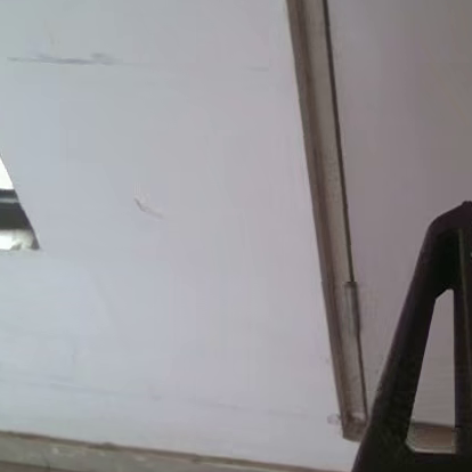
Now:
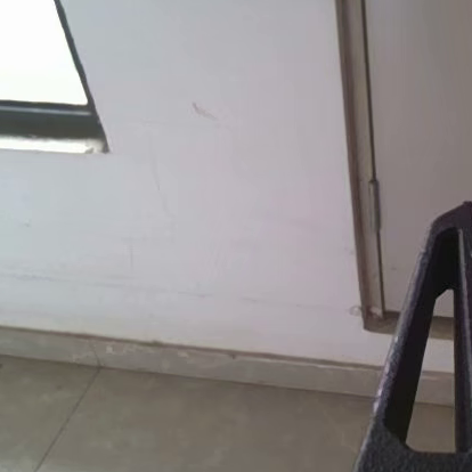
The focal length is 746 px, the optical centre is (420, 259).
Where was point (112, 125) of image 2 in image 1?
[40, 220]
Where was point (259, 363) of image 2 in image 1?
[226, 469]
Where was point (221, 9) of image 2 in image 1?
[160, 95]
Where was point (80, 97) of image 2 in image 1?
[4, 182]
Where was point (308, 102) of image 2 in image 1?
[270, 199]
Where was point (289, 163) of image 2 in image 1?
[250, 265]
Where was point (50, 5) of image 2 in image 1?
out of view
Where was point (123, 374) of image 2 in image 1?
out of view
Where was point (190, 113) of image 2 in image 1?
[131, 209]
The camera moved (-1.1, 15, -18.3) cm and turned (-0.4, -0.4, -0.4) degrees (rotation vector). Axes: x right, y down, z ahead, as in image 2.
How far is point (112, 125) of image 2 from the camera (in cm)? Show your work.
In image 1: (40, 220)
Lens distortion: small
Without the rotation = (40, 220) rotated by (0.4, 0.4, 0.4) degrees = (47, 212)
Shift in y = 212 - 125 = 87 px
Pixels from centre = 212 - 259 = -47 px
Depth = (focal length * move down - pixels from centre * move ahead) / shift = (746 * 15 - (-47) * (-18.3)) / 87 = (11190 - 860.1) / 87 = 10329.9 / 87 = 118.7 cm
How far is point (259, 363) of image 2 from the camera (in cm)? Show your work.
In image 1: (226, 469)
Lens distortion: small
Without the rotation = (226, 469) rotated by (0.4, 0.4, 0.4) degrees = (230, 462)
Shift in y = 462 - 363 = 99 px
Pixels from centre = 462 - 259 = 203 px
Depth = (focal length * move down - pixels from centre * move ahead) / shift = (746 * 15 - 203 * (-18.3)) / 99 = (11190 - (-3714.9)) / 99 = 14904.9 / 99 = 150.6 cm
